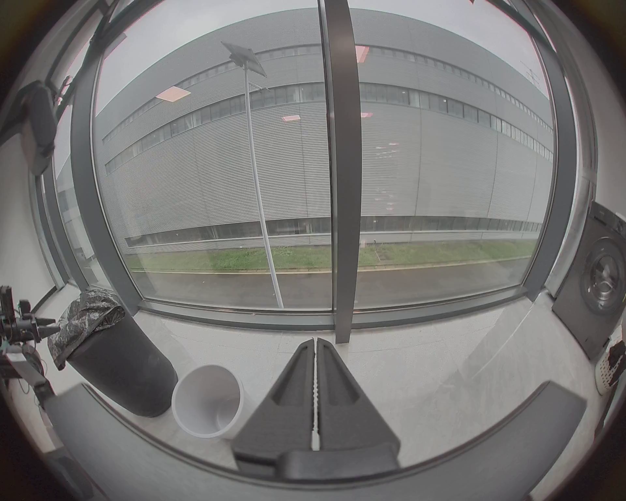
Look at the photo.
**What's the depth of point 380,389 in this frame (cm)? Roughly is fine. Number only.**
50

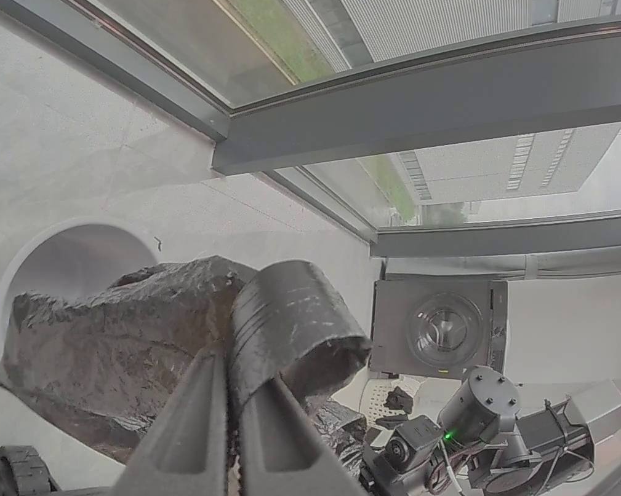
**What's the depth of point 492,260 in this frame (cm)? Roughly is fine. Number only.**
200

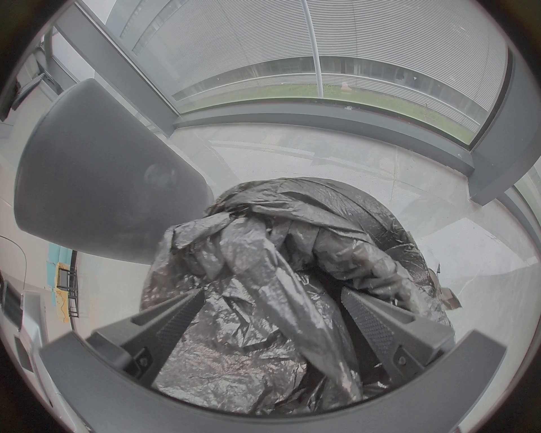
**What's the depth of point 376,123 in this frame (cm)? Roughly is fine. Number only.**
30

